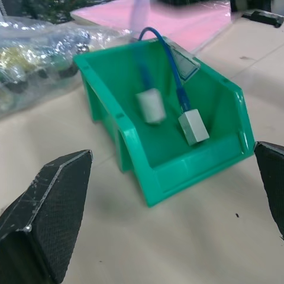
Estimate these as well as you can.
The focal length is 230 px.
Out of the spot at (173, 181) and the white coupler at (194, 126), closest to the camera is the spot at (173, 181).
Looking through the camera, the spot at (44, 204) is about 6.3 cm away.
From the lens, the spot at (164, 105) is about 28.9 cm away.
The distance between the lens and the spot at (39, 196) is 6.5 cm.
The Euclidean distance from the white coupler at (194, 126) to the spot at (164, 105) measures 6.6 cm.
